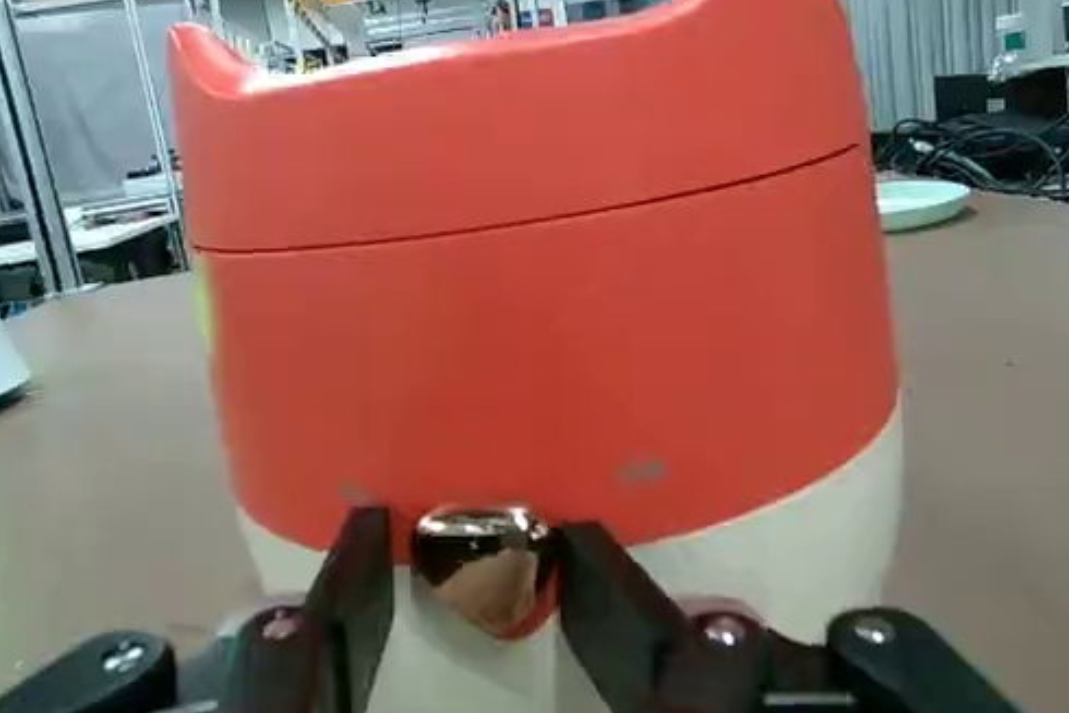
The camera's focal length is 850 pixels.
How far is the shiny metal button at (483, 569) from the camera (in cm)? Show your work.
Physical size ≈ 2.2 cm
Edge pixels: (483, 509), (483, 629)
Size in pixels = 629 - 509 = 120 px
Distance = focal length * physical size / size in pixels = 850 * 2.2 / 120 = 15.6 cm
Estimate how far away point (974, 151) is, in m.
0.992
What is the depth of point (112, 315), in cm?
103.3
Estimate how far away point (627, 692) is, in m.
0.095
